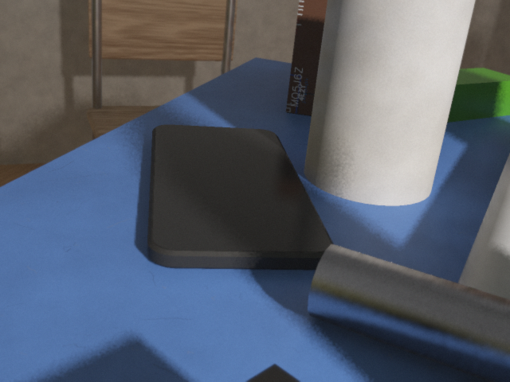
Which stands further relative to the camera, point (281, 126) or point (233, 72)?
point (233, 72)

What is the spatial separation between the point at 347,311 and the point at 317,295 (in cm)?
1.1

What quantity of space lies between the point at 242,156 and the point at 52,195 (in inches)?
4.10

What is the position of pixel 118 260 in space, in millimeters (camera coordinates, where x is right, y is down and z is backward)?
(-54, 27, -242)

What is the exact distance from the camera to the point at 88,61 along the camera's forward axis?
2433 mm

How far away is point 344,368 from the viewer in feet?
0.642

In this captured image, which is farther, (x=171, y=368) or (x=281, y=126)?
(x=281, y=126)

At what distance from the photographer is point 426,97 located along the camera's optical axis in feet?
0.975

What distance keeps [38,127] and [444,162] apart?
231.6 centimetres

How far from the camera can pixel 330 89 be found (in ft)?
1.018

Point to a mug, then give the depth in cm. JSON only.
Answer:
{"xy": [384, 97], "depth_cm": 29.5}

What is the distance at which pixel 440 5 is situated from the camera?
279mm

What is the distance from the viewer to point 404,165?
1.015ft

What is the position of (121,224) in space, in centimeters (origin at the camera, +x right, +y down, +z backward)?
(-5.9, 1.5, -27.0)

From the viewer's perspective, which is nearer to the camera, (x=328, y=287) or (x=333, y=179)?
(x=328, y=287)

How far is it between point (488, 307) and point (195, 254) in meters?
0.108

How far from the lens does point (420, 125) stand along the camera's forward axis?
0.993 feet

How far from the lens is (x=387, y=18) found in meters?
0.281
